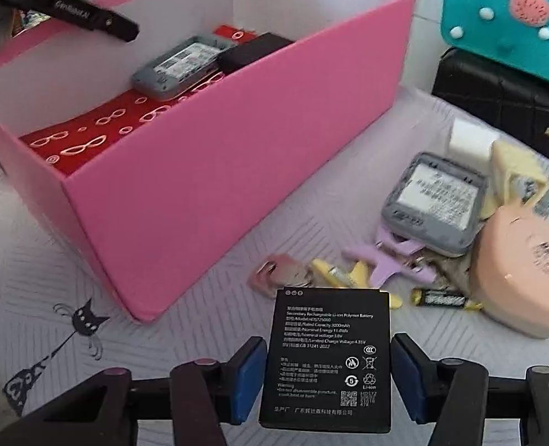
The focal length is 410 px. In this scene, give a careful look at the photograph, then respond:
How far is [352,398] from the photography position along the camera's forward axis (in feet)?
0.399

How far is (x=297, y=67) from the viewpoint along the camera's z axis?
8.16 inches

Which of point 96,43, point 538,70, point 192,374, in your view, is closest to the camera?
point 192,374

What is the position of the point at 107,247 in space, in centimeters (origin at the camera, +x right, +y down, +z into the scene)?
(-7.1, 0.9, 16.5)

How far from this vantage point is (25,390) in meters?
0.187

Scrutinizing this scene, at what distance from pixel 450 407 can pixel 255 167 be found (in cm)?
17.7

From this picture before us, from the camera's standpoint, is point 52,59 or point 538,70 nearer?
point 52,59

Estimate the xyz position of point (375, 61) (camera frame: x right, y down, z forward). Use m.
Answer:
(0.070, -0.119, 0.277)

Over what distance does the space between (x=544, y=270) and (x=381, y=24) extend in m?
0.192

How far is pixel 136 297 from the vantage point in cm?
19.7

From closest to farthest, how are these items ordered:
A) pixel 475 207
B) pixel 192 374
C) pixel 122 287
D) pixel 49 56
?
pixel 192 374
pixel 122 287
pixel 475 207
pixel 49 56

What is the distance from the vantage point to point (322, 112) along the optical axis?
25.4cm

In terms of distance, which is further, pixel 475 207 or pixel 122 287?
pixel 475 207

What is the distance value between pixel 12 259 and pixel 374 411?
25.6 centimetres

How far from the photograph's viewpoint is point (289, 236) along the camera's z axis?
0.255 m

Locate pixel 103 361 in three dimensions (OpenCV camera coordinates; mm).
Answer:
(-95, 73, 202)

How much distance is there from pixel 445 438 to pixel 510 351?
177 millimetres

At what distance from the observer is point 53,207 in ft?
0.557

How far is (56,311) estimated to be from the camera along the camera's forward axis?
22.2 centimetres

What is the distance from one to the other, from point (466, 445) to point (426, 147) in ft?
0.958

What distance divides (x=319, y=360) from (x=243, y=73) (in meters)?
0.125

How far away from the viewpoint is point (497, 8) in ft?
2.061
